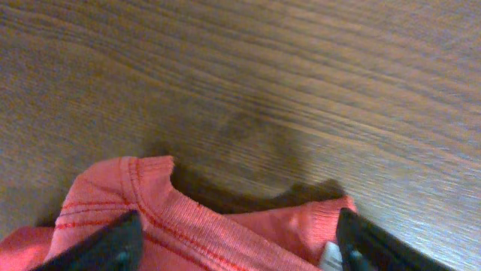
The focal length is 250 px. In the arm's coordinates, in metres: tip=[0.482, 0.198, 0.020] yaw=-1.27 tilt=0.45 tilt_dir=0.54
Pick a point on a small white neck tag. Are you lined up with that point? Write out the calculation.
Small white neck tag: at (331, 258)
Where the gripper would land: (243, 207)
Gap right in the image ≈ 0.039 m
Gap up in the image ≈ -0.017 m
Image right, in the arm's axes = (cos(yaw), sin(yaw)) = (cos(-1.27), sin(-1.27)) = (0.296, -0.955)
Image up, in the arm's axes = (-sin(yaw), cos(yaw)) = (0.955, 0.296)
Move = gap right × image right + gap up × image up = 0.039 × (0.296, -0.955) + (-0.017) × (0.955, 0.296) = (-0.005, -0.042) m
New position = tip + move = (0.482, 0.198) + (-0.005, -0.042) = (0.477, 0.156) m
Length of the move = √((-0.005)² + (-0.042)²) = 0.042 m
Lined up (within 0.02 m)? 0.042 ≥ 0.02, so no
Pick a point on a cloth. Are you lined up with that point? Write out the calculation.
Cloth: at (198, 239)
Where the gripper would land: (243, 207)
Gap right in the image ≈ -0.016 m
Gap up in the image ≈ -0.009 m
Image right, in the arm's axes = (cos(yaw), sin(yaw)) = (cos(-1.27), sin(-1.27)) = (0.296, -0.955)
Image up, in the arm's axes = (-sin(yaw), cos(yaw)) = (0.955, 0.296)
Move = gap right × image right + gap up × image up = -0.016 × (0.296, -0.955) + (-0.009) × (0.955, 0.296) = (-0.013, 0.013) m
New position = tip + move = (0.482, 0.198) + (-0.013, 0.013) = (0.469, 0.211) m
Length of the move = √((-0.013)² + 0.013²) = 0.018 m
Lined up (within 0.02 m)? 0.018 < 0.02, so yes
